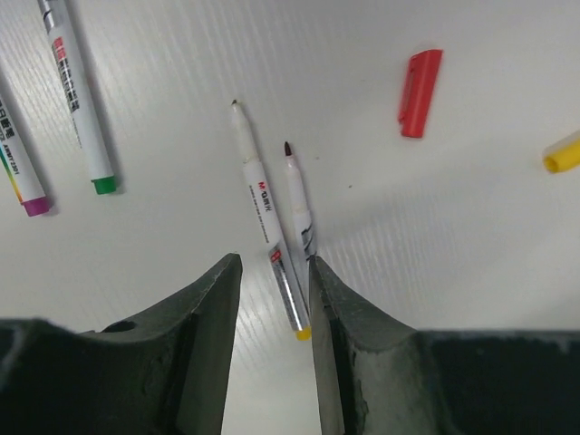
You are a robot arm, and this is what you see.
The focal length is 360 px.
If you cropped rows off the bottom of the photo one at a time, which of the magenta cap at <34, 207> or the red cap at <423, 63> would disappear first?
the magenta cap
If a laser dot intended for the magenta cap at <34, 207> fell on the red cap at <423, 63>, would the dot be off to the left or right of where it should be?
right
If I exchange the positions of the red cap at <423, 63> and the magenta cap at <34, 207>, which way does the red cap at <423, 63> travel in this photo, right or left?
left
